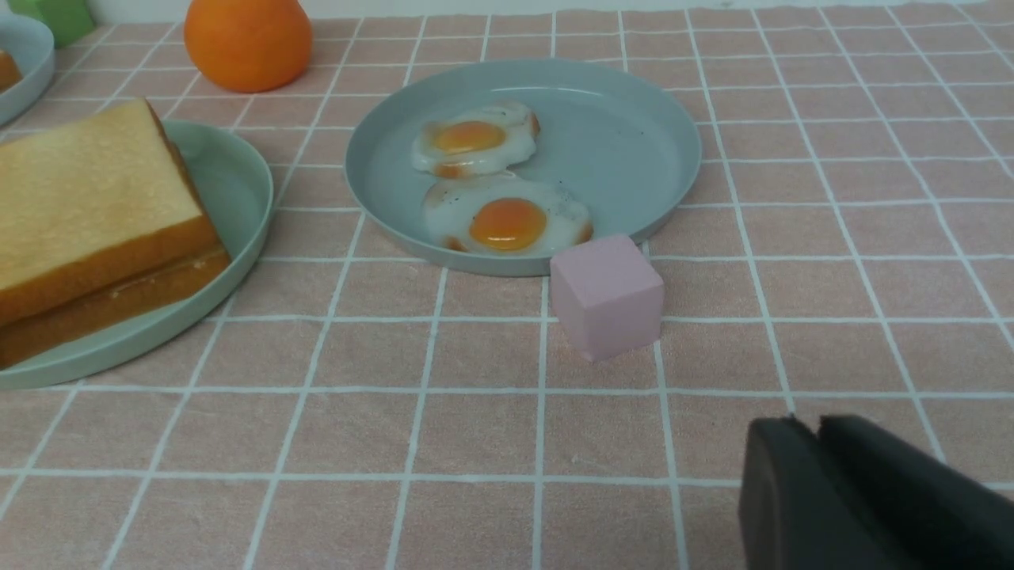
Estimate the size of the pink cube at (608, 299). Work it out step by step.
Actual span ~ 4.8 cm
Edges: (589, 241), (626, 351)
Span in pixels = sqrt((626 - 589)**2 + (351 - 241)**2) = 116 px
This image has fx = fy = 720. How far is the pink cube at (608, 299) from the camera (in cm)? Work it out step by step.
Depth = focal length * actual span / span in pixels = 720 * 4.8 / 116 = 29.8 cm
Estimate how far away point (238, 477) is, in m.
0.264
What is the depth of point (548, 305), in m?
0.320
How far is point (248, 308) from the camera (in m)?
0.328
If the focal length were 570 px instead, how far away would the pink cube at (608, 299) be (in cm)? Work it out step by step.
Depth = focal length * actual span / span in pixels = 570 * 4.8 / 116 = 23.6 cm
